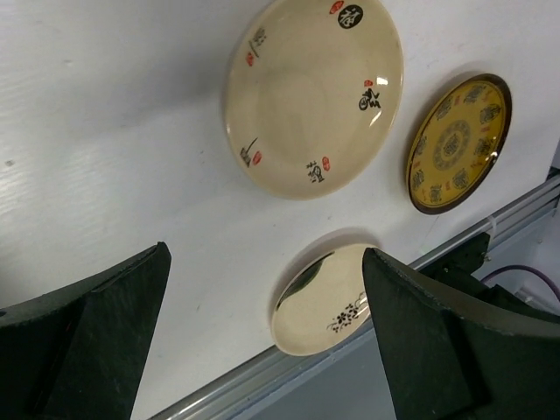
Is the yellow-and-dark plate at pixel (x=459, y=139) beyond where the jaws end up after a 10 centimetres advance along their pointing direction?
yes
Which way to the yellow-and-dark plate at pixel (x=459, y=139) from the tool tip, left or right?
right
